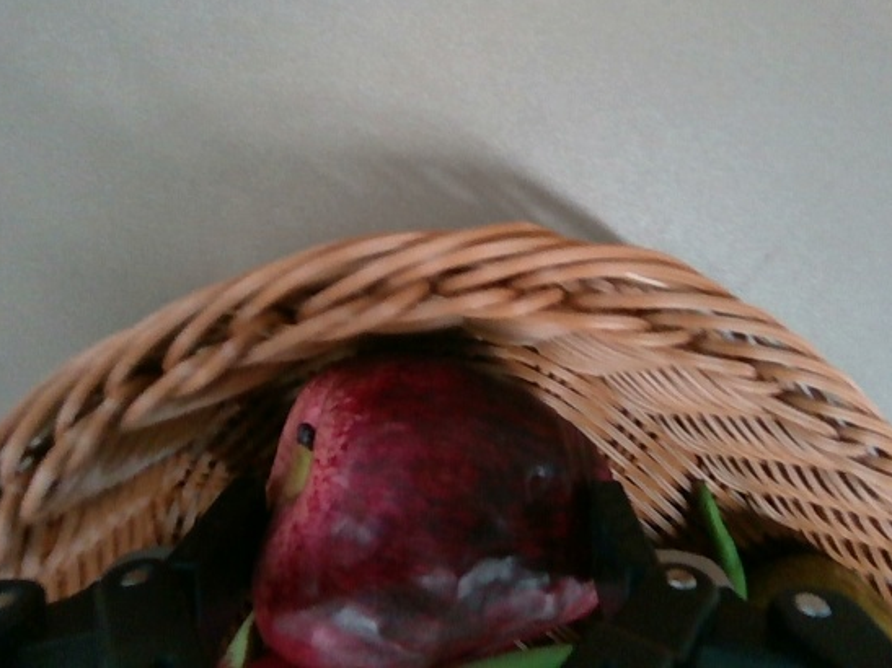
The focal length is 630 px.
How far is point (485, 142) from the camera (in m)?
0.17
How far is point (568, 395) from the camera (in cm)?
18.4
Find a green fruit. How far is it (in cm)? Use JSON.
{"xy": [799, 571], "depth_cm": 19.8}
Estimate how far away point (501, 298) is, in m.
0.12
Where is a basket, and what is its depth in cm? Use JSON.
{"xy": [684, 382], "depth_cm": 15.2}
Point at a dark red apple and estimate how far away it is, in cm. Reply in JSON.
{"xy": [426, 544], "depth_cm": 12.3}
